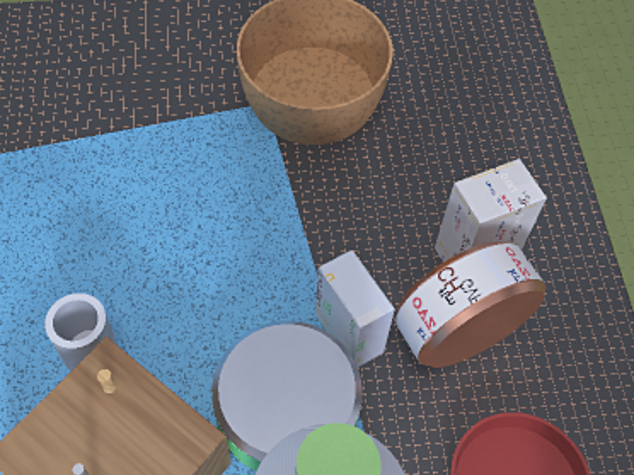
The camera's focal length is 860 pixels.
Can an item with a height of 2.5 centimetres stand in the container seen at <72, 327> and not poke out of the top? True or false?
true
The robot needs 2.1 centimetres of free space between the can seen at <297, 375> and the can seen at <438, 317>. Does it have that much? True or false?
true
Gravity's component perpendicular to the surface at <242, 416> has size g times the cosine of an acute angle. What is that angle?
0°
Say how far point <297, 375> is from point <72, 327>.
14.2 centimetres
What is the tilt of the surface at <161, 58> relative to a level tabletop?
0°
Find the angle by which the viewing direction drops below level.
60°
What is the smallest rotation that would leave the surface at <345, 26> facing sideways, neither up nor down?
8°
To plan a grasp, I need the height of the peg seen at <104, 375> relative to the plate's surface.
1.7 centimetres
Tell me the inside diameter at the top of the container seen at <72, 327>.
2.6 centimetres
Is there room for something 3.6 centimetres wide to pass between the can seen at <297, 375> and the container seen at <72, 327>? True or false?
true
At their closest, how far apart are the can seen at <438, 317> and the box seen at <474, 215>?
1.1 centimetres
